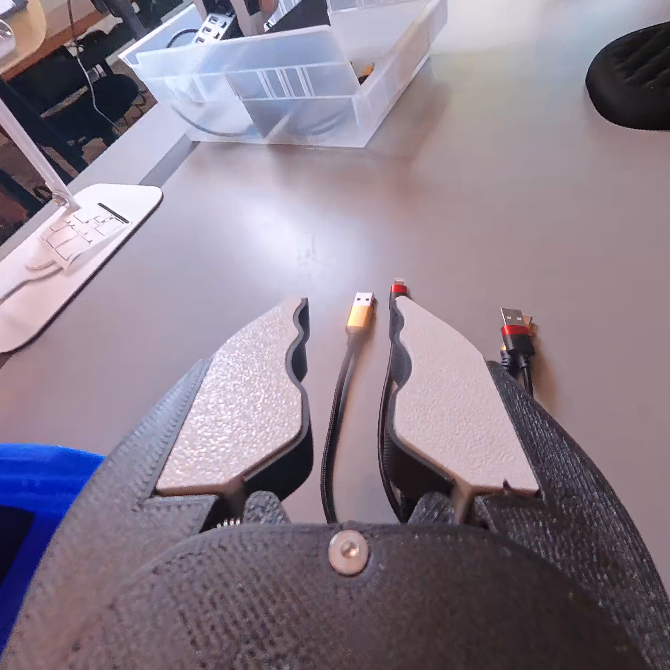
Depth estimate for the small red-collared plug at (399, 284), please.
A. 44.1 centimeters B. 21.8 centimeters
B. 21.8 centimeters
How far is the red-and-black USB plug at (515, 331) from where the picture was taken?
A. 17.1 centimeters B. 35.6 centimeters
A. 17.1 centimeters
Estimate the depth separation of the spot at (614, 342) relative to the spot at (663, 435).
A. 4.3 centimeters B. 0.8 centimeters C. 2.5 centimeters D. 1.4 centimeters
C. 2.5 centimeters
